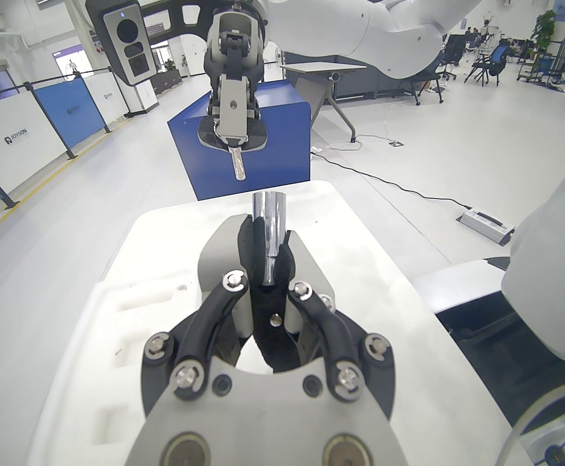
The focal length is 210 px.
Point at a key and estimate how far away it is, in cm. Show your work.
Pixel: (239, 165)
Edges: (233, 147), (241, 180)
Apparent size = sqrt((241 - 233)^2 + (180 - 147)^2) = 34 px
Real size: about 2.6 cm
Depth = focal length * real size / apparent size = 210 * 2.6 / 34 = 16.1 cm
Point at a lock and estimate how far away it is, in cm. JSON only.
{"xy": [269, 212], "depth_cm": 12.1}
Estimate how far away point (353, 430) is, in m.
0.05
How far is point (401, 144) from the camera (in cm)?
226.3
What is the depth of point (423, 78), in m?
3.42
